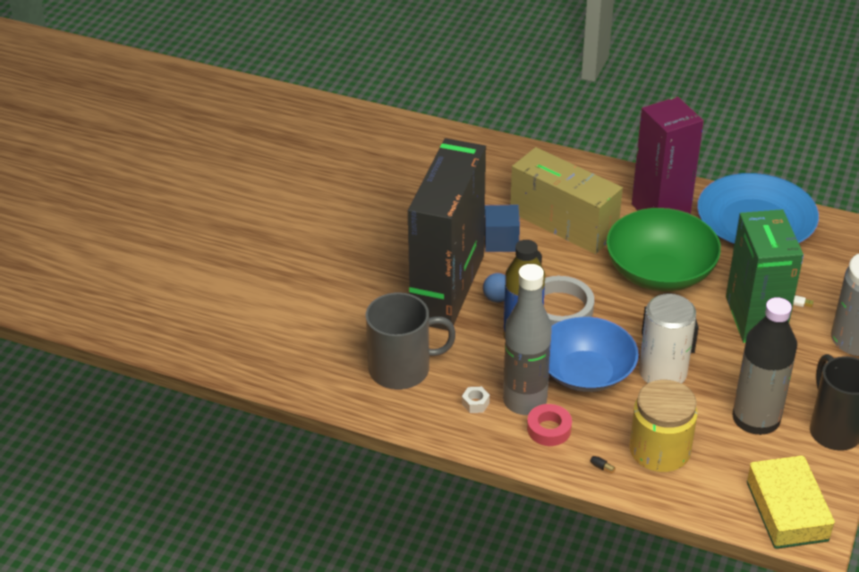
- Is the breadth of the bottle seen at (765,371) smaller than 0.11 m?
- Yes
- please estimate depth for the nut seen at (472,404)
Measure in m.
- 2.00 m
